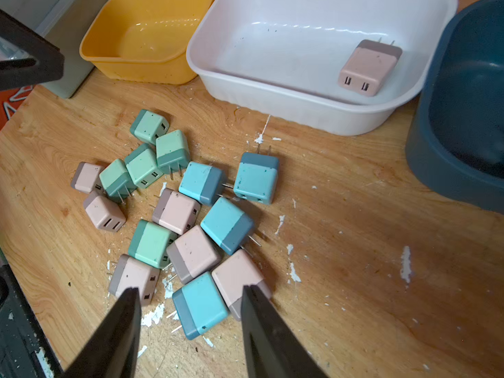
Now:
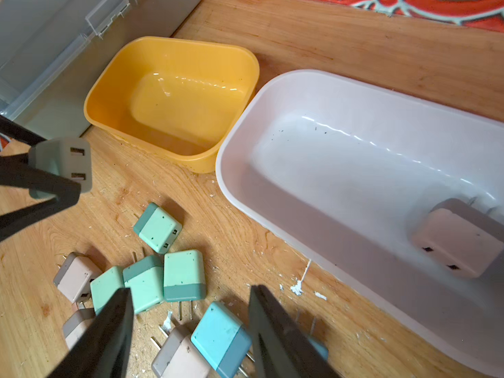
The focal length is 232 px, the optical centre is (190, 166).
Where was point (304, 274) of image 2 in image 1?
[264, 129]
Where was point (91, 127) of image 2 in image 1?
[88, 76]
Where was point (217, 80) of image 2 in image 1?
[189, 16]
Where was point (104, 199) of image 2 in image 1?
[104, 125]
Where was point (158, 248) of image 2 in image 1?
[150, 138]
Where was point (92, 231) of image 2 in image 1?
[97, 149]
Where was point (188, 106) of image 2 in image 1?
[167, 41]
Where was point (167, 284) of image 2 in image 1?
[159, 155]
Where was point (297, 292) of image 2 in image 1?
[260, 141]
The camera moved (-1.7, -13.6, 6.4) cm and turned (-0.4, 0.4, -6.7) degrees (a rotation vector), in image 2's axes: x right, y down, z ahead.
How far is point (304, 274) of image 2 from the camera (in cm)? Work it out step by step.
Match in image 1: (264, 129)
Lens distortion: small, but non-square pixels can throw off triangulation
Depth by eye: about 23.2 cm
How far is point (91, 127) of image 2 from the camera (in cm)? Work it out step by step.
Match in image 1: (88, 76)
Lens distortion: small, but non-square pixels can throw off triangulation
Depth by eye: about 43.2 cm
